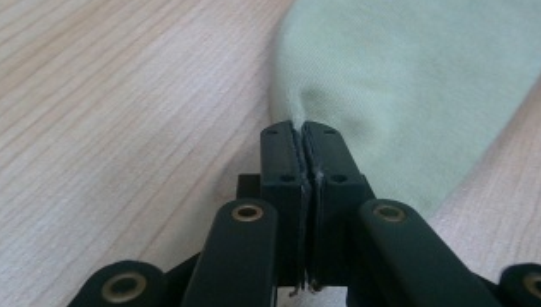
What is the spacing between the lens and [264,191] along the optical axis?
7.5 centimetres

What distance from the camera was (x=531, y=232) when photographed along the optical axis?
0.380 feet

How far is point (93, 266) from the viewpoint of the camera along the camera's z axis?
0.317 ft

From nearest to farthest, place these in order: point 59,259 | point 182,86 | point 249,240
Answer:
point 249,240, point 59,259, point 182,86

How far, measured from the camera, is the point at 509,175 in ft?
0.41

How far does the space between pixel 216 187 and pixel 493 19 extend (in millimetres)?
122

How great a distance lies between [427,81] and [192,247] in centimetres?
8.9

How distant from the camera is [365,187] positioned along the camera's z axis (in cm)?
7.7

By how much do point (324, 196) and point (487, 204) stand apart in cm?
7.2

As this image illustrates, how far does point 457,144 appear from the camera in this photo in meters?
0.11

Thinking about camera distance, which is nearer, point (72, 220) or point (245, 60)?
point (72, 220)

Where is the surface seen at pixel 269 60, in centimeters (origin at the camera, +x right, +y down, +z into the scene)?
(0.0, -3.2, 12.9)

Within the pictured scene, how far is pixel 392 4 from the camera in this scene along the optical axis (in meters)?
0.13

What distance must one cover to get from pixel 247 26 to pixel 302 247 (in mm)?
91

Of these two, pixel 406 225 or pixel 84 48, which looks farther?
pixel 84 48

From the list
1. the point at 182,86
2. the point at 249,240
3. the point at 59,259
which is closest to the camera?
the point at 249,240

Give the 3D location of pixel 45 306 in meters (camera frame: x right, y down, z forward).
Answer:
(-0.056, 0.038, 0.091)

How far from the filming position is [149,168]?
11.0 centimetres

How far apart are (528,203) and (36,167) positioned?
5.94 inches

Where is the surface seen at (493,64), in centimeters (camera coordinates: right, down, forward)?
(7.9, -3.2, 13.2)

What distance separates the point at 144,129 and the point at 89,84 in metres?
0.03

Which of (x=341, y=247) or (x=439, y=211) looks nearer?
(x=341, y=247)

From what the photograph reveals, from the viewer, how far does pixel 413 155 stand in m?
0.11
